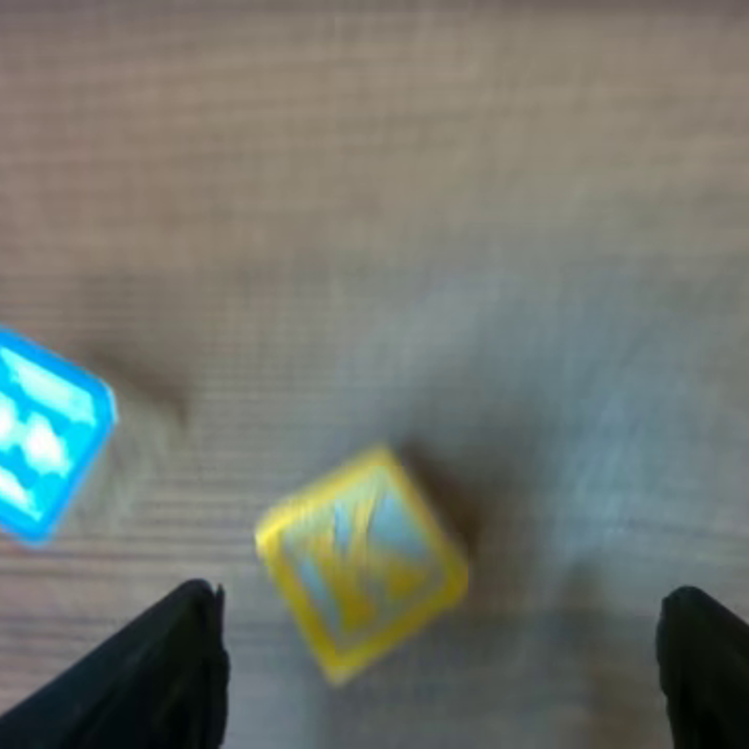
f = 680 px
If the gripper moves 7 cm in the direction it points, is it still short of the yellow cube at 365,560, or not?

No.

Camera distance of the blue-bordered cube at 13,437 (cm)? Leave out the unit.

13.0

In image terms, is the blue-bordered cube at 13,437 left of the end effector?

Yes.

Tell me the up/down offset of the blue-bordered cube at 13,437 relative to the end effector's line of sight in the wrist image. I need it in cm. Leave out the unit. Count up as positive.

+0.6

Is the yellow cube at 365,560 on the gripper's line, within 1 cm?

No.

